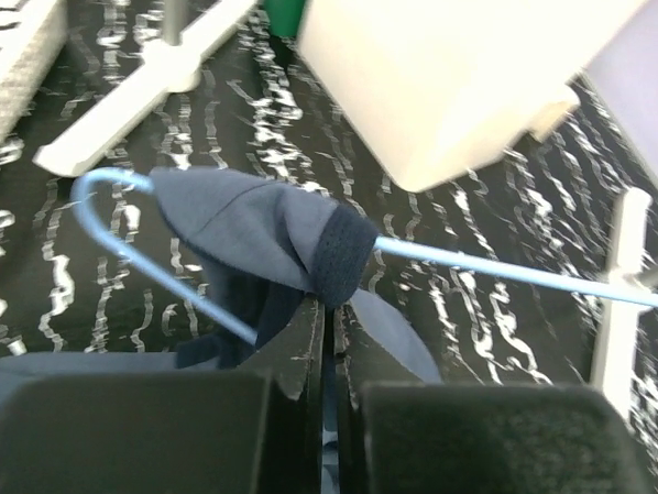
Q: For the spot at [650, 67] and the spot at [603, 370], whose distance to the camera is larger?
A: The spot at [650, 67]
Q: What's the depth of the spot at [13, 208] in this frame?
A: 14.6 inches
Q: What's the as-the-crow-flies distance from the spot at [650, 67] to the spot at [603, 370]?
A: 23.9 inches
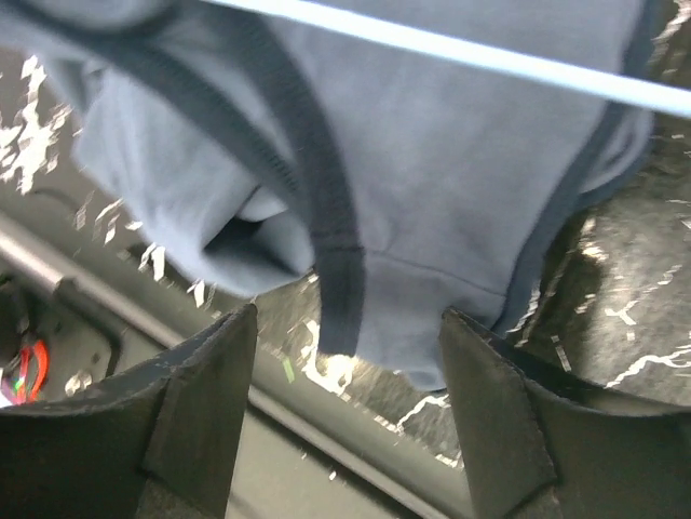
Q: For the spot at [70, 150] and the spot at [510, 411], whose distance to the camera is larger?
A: The spot at [70, 150]
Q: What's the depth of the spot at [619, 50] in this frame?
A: 4.9 inches
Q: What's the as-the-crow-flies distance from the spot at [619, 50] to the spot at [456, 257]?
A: 3.1 inches
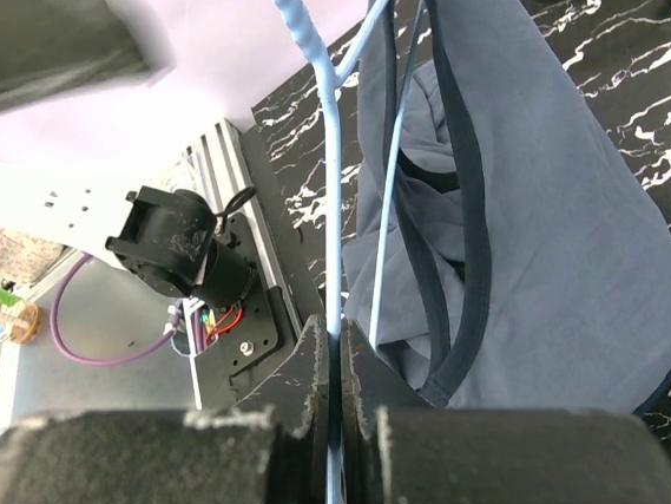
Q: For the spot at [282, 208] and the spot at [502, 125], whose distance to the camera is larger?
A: The spot at [282, 208]
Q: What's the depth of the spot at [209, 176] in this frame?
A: 25.9 inches
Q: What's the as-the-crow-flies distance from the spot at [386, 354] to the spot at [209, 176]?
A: 16.6 inches
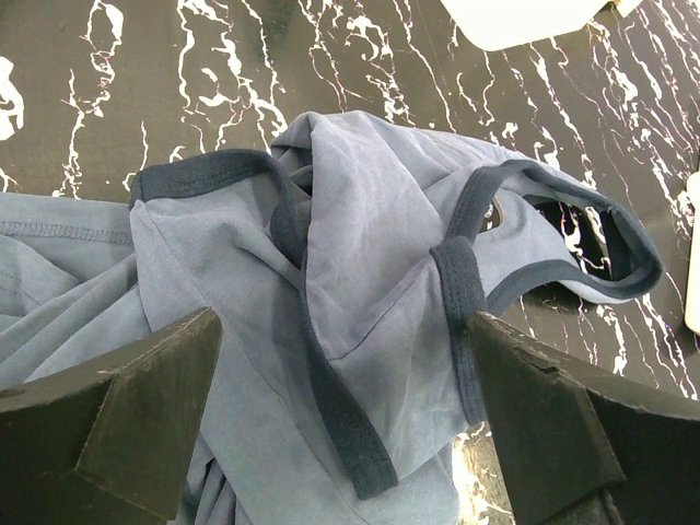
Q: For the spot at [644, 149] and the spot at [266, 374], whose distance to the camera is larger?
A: The spot at [644, 149]
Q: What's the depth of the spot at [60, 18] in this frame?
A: 9.9 inches
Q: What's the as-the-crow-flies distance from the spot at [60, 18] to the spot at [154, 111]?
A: 3.1 inches
